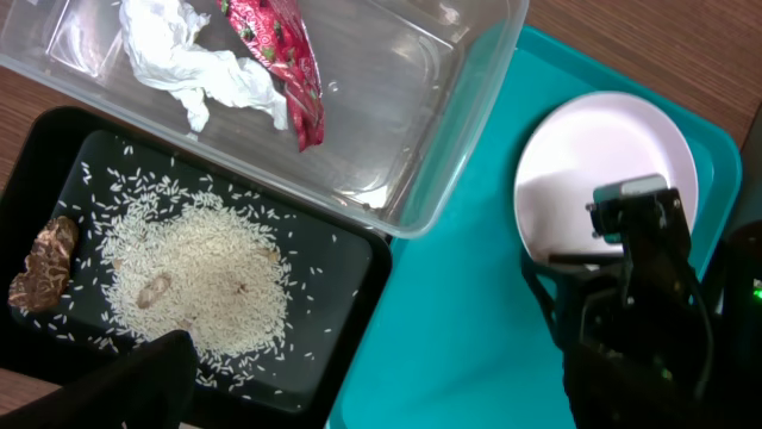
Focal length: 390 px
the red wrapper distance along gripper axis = 24 cm
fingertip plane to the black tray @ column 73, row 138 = 22 cm
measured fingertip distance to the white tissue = 26 cm
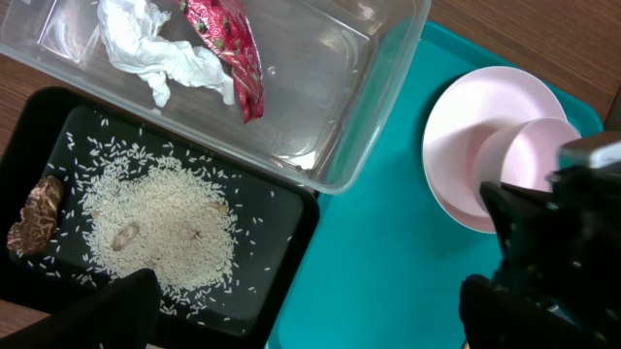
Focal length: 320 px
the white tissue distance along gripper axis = 22 cm
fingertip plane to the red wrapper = 24 cm
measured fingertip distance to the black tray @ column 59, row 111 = 32 cm
